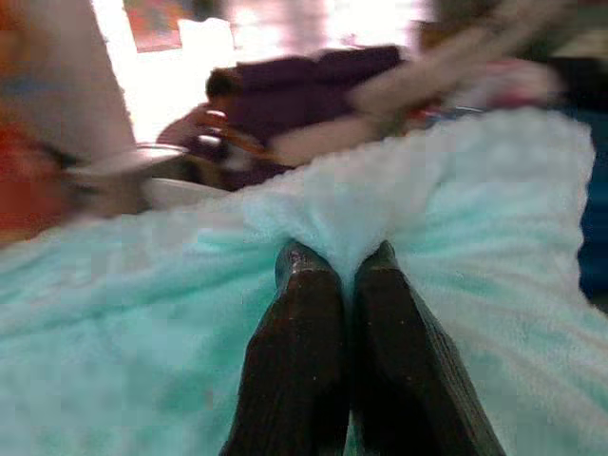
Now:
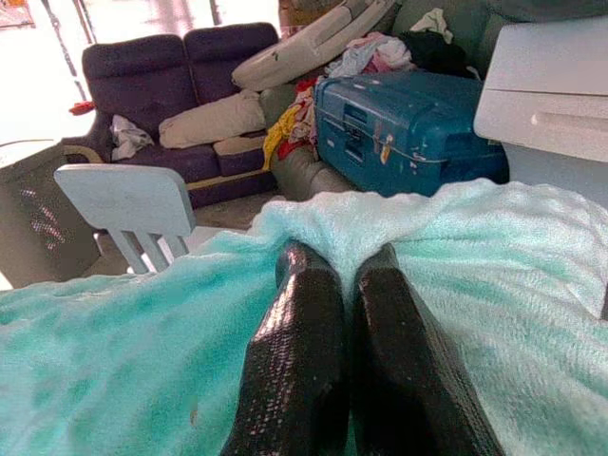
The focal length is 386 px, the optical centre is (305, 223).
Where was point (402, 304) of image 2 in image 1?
on the gripper
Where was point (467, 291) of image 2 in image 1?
moved
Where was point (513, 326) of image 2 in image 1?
moved
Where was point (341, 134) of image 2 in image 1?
hidden
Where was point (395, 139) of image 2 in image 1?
hidden
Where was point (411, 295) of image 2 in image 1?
on the gripper
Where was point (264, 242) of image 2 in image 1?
moved
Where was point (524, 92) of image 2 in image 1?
out of view
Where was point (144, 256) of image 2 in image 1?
hidden
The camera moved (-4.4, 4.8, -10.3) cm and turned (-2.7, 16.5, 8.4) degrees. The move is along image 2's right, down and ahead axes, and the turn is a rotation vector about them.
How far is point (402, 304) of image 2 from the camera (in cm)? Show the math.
Match in image 1: it moves with the camera, so can't triangulate
Estimated depth ≈ 6.8 cm
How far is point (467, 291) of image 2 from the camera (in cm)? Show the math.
Match in image 1: it moved, so can't triangulate
Estimated depth ≈ 10.8 cm
